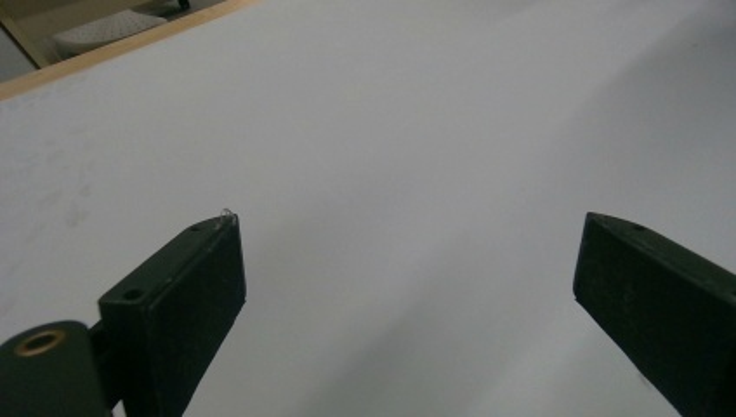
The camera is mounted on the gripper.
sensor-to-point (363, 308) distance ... 7 inches.
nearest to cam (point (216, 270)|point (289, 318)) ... Point (216, 270).
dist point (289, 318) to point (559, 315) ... 5 inches.
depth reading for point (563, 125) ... 9 inches.
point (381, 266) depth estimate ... 7 inches.
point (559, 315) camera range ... 6 inches.
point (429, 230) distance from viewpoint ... 7 inches.
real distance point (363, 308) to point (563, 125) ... 7 inches.
